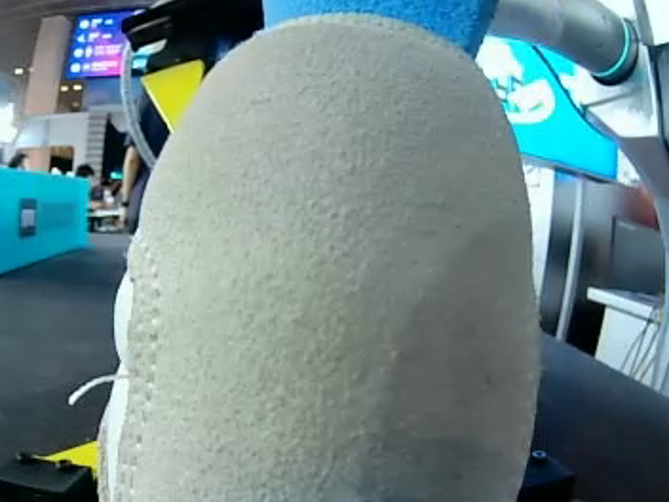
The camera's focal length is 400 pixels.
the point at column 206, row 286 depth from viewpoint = 0.05 m
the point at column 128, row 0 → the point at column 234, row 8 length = 7.09 m
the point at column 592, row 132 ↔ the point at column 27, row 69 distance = 7.00 m
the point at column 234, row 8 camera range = 0.14 m
